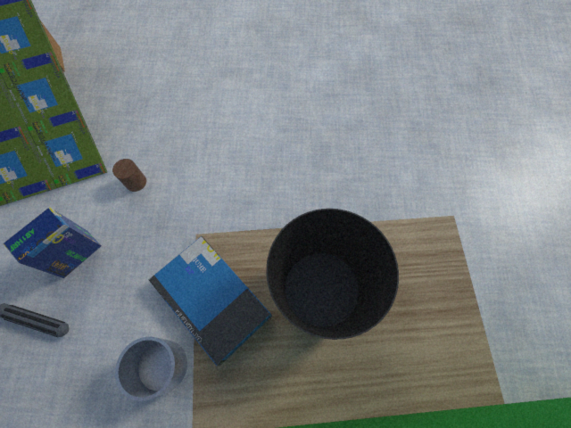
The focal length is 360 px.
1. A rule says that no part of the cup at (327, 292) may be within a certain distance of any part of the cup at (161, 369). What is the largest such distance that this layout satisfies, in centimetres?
9.1
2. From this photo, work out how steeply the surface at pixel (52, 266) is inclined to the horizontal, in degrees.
90
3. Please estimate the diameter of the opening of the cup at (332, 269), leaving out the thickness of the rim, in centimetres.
9.3
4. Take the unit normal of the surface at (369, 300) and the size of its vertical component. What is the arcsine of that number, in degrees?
9
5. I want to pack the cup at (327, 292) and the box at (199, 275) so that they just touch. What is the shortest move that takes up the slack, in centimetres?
1.5
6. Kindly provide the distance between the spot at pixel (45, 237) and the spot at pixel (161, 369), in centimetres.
14.6
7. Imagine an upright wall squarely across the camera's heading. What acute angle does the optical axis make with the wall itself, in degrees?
22
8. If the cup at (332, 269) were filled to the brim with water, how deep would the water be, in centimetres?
8.1
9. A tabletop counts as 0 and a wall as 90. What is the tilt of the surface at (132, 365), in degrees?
88
